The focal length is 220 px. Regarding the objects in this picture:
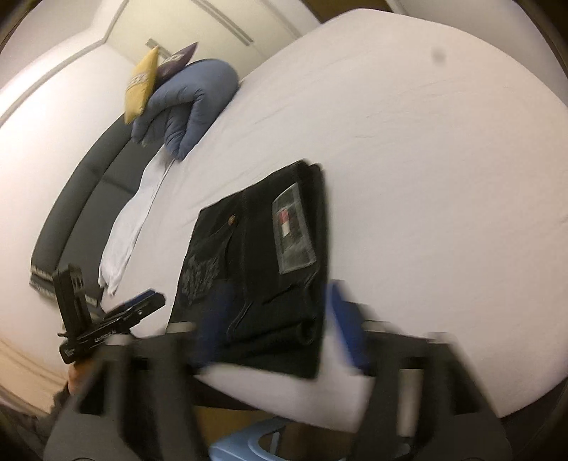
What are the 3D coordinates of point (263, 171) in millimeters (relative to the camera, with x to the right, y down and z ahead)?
(-25, -102, 369)

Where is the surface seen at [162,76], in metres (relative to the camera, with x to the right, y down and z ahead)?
(-0.638, -0.847, 0.853)

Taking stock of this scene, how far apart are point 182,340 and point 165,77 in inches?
52.51

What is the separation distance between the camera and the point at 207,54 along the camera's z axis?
1.69 m

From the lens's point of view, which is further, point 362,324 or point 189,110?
point 189,110

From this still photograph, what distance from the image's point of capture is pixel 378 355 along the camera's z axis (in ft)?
0.20

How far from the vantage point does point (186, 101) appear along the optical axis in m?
0.85

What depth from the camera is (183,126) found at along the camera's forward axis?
97.8 centimetres

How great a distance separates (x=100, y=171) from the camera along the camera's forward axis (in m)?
1.32

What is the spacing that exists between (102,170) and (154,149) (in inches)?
20.67

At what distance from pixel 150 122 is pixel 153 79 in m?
0.26

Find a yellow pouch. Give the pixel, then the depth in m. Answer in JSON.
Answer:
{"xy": [140, 85], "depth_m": 0.802}

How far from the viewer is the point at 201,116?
89.8 centimetres

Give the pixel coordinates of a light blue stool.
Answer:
[249, 447]

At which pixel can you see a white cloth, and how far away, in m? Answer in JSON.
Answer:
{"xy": [131, 220], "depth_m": 1.096}

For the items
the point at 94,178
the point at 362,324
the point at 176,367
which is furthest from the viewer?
the point at 94,178

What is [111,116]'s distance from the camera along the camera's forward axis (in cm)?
144.9

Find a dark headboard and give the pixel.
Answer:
(82, 199)

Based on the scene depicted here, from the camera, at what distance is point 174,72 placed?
883 mm

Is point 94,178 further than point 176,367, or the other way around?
point 94,178

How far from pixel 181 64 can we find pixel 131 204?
931 millimetres
